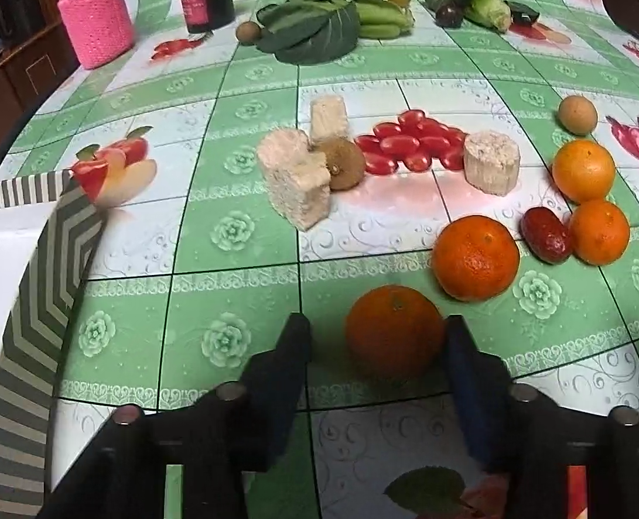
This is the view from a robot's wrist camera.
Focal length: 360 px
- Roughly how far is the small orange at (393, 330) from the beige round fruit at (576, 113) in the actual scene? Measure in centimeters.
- 18.4 cm
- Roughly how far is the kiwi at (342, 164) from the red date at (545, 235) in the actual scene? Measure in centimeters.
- 9.4 cm
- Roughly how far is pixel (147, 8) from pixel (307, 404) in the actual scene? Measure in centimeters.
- 56.1 cm
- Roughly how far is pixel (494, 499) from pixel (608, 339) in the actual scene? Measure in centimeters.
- 8.2 cm
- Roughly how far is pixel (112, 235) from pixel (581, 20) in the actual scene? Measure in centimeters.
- 59.2 cm
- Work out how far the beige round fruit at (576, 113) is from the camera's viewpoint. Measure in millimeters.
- 166 mm
